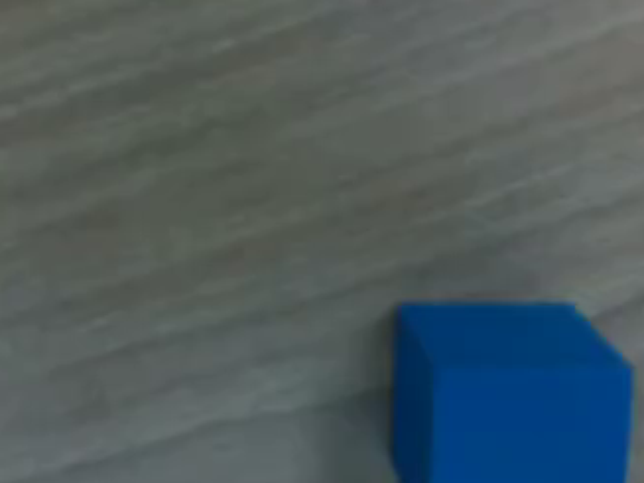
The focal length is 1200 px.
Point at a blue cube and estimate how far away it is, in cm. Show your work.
Location: (511, 430)
Edges: (392, 427), (631, 427)
Size in pixels = 631 - 392 = 239 px
Real size ~ 3.3 cm
Distance from the camera = focal length * real size / size in pixels = 1200 * 3.3 / 239 = 16.6 cm
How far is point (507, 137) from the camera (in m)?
0.17
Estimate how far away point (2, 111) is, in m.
0.17
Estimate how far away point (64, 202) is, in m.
0.18
